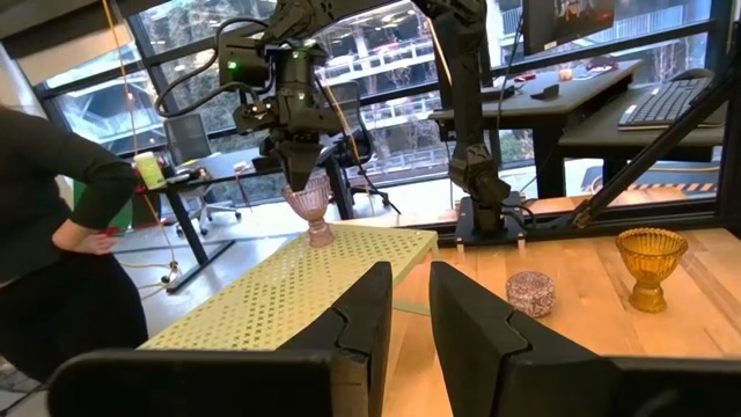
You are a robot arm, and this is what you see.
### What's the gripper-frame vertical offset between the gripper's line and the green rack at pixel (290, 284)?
Down by 18.6cm

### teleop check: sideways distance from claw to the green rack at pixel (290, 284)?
Left by 11.5cm

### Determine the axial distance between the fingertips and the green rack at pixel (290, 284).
30.7cm

